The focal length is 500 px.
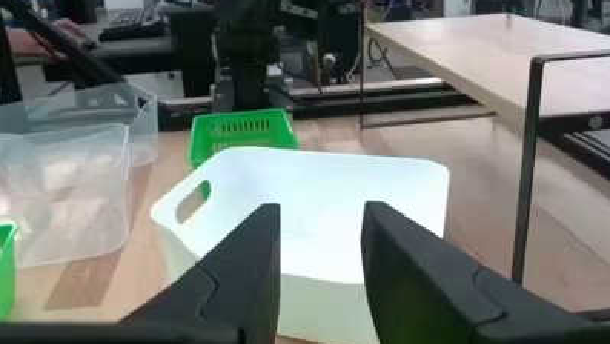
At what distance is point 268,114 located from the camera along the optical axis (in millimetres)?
596

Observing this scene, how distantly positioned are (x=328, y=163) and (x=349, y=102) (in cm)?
32.3

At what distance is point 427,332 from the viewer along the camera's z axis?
0.07m

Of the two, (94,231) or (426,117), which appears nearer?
(94,231)

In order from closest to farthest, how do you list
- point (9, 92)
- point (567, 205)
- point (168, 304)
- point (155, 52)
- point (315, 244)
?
point (168, 304), point (315, 244), point (567, 205), point (9, 92), point (155, 52)

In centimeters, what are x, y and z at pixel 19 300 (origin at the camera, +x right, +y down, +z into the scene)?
(-21.5, 9.6, 36.7)

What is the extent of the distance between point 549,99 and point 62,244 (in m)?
0.39

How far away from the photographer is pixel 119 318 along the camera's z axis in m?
0.35

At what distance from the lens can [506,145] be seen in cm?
60.6

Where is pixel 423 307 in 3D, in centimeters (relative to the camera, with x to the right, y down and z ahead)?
(1.7, 2.0, 7.5)

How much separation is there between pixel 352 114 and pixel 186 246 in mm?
450

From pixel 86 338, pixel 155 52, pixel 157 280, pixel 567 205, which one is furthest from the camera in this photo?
pixel 155 52

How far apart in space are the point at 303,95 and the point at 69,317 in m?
0.47

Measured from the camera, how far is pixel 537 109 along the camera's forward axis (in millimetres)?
273

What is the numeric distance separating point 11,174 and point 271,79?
365 mm

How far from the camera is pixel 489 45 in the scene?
460 millimetres

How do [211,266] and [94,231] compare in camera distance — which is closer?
[211,266]

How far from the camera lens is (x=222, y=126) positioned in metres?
0.59

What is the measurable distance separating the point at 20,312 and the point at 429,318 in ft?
1.21

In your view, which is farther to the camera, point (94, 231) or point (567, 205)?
point (567, 205)

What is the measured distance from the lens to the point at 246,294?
6.6cm

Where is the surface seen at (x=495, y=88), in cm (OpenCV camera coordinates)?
(12.4, -5.5, 33.0)

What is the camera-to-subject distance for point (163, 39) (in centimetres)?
98.4
